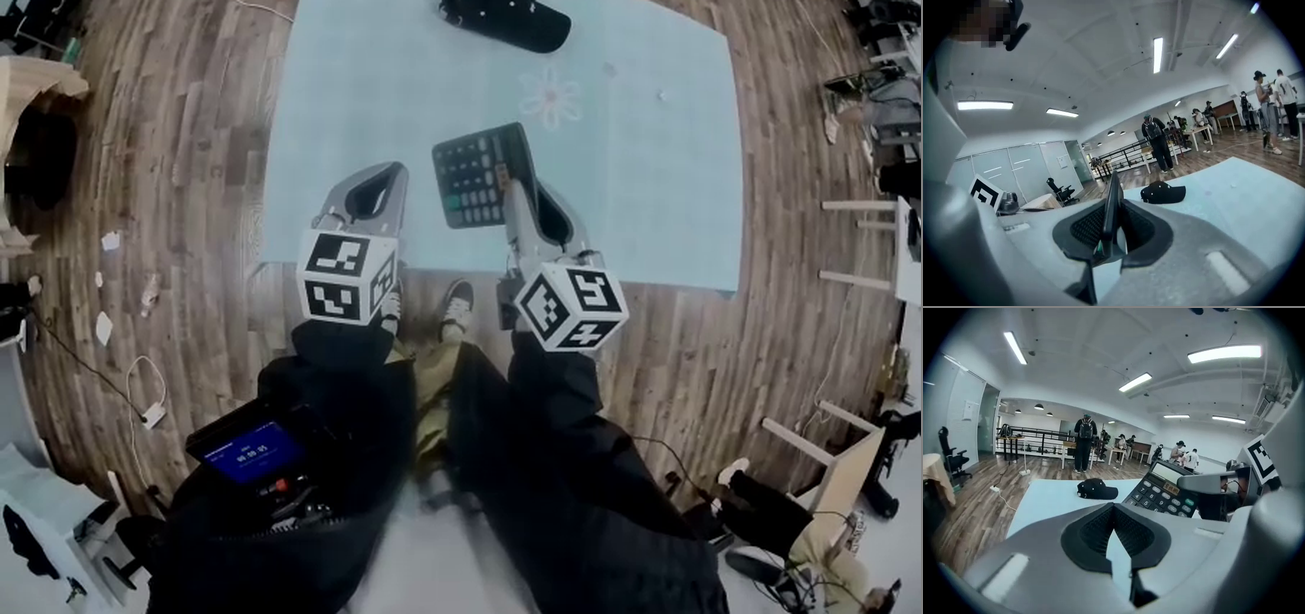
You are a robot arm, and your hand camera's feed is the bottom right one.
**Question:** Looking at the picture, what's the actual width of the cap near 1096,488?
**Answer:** About 13.9 centimeters

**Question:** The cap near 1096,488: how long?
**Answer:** About 27.1 centimeters

